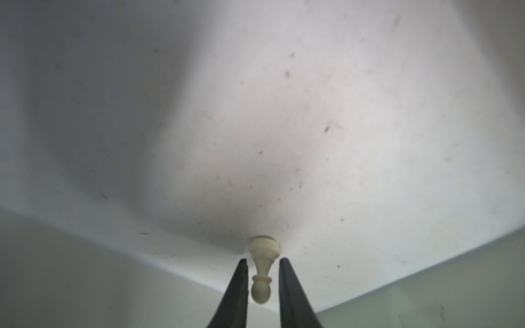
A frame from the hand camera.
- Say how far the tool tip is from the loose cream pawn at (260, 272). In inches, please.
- 0.3 in.
